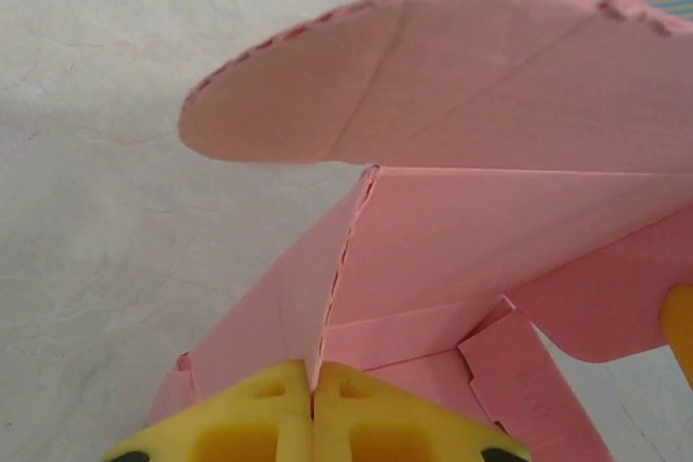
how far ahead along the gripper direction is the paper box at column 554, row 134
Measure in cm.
1.6 centimeters.
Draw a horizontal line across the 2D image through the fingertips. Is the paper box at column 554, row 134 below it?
No.
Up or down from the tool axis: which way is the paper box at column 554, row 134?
Up.
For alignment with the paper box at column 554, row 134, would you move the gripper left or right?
Right.
